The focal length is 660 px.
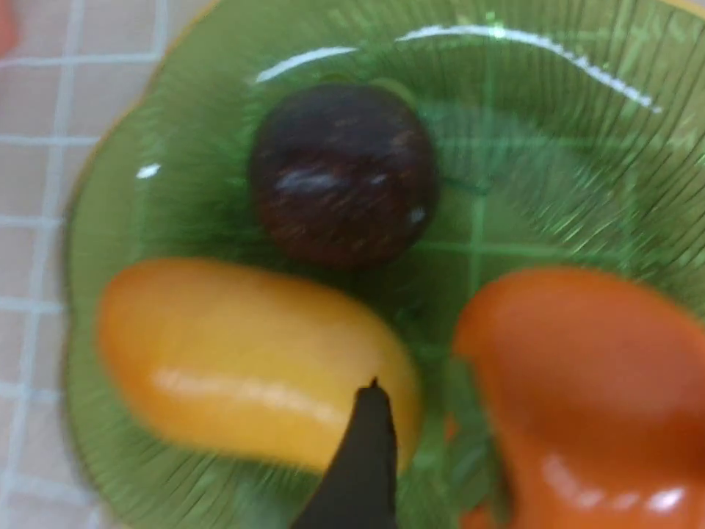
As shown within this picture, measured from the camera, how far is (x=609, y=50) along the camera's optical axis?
0.22 m

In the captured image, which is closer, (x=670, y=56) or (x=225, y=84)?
(x=670, y=56)

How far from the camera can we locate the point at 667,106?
220mm

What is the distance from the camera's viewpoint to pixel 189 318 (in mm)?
217

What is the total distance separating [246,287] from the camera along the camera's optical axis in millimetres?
224

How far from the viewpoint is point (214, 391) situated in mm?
211

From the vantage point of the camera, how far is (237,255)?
0.28m

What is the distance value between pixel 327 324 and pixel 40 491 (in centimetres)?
17.7

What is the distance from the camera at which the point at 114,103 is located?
317mm

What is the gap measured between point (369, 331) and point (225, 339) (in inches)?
1.85

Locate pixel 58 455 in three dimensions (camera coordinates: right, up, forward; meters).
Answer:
(-0.133, -0.087, 0.296)

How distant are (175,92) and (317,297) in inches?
3.93

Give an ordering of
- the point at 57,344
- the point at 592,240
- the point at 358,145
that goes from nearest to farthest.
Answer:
1. the point at 358,145
2. the point at 592,240
3. the point at 57,344

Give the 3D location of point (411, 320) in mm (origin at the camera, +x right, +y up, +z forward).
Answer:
(23, -22, 255)

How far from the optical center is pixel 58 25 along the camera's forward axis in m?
0.34

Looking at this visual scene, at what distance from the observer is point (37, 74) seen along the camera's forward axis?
13.21 inches

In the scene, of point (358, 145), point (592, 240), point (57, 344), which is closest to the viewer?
point (358, 145)

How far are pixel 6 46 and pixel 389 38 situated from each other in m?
0.21

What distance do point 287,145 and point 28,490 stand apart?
209 millimetres

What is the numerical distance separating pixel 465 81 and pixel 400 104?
4.3 cm

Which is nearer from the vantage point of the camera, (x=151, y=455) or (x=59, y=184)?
(x=151, y=455)

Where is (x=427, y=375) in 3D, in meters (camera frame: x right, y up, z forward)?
(0.028, -0.042, 0.249)
